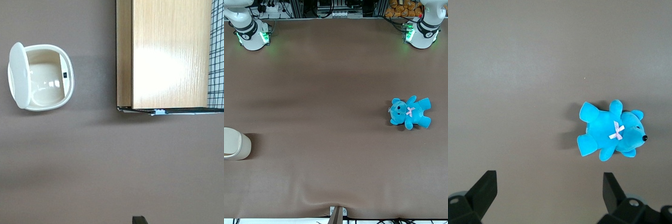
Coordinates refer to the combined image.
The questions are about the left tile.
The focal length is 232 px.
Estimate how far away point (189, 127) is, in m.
0.64
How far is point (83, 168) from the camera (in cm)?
63.7
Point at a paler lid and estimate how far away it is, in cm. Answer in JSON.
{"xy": [18, 75], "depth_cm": 45.1}
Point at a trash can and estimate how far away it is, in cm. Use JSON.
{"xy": [41, 76], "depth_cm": 59.2}
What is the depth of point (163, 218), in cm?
67.2
